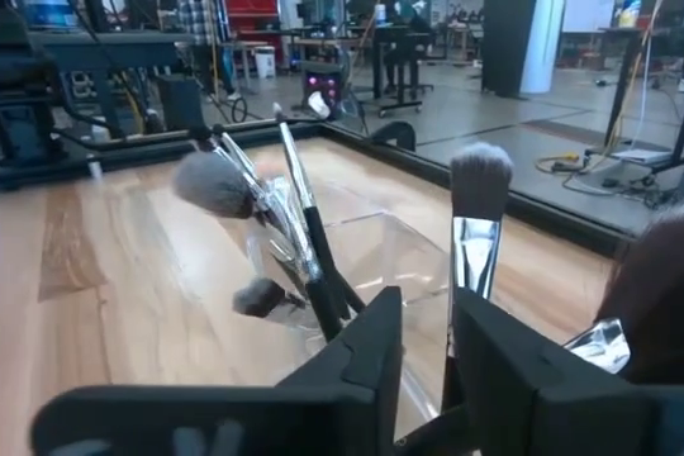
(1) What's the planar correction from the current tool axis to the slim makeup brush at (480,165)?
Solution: Right: 0.020 m and up: 0.028 m
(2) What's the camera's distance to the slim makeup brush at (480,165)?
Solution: 0.134 m
